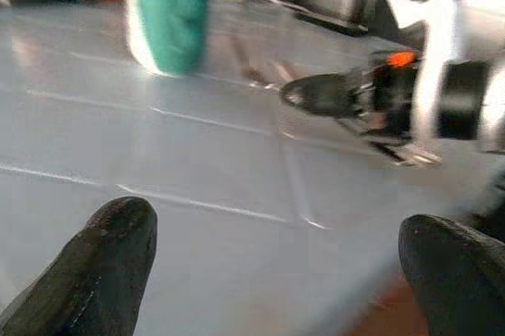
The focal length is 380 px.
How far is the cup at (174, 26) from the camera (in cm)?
36.1
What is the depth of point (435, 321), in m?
0.08
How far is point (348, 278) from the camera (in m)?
0.18
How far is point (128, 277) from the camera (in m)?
0.08
